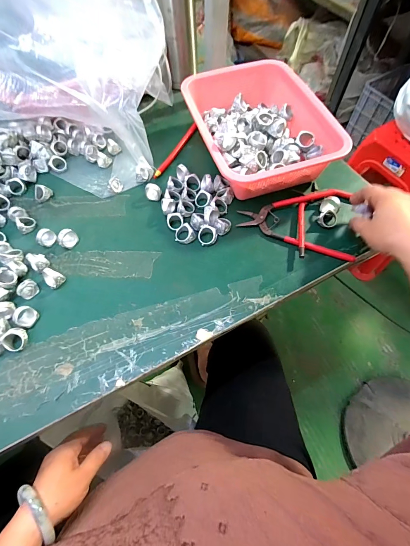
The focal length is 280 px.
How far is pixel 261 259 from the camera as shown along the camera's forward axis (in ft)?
1.281

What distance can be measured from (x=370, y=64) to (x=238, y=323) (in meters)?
1.831

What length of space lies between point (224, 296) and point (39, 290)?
0.251 meters

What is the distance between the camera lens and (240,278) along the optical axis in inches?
14.93

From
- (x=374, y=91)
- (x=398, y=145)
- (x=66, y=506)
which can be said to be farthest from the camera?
(x=374, y=91)

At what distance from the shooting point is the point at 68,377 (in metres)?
0.325

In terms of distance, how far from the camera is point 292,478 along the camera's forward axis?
0.235 meters

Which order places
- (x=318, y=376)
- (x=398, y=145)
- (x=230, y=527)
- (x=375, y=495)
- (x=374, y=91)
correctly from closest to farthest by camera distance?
(x=230, y=527) < (x=375, y=495) < (x=398, y=145) < (x=318, y=376) < (x=374, y=91)

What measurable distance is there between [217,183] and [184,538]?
0.411 metres

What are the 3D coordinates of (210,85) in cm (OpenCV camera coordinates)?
(1.1, -33.8, 50.2)

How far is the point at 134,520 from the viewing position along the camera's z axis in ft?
0.731

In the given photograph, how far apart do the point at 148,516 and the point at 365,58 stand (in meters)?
2.012

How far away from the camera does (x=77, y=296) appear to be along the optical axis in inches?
14.86

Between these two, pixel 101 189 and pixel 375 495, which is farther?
pixel 101 189

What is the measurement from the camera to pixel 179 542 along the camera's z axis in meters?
0.190

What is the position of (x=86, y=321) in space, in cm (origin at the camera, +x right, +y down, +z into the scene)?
(-15.3, 6.2, 35.9)

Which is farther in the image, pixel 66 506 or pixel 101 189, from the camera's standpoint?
pixel 101 189

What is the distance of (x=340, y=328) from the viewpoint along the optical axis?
1.063 metres

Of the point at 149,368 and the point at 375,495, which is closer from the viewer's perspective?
the point at 375,495

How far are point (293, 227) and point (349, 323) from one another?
82.2 centimetres

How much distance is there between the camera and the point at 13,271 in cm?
37.1

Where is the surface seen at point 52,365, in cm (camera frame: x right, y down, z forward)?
(-18.2, 11.1, 33.3)

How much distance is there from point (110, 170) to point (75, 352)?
0.312 metres
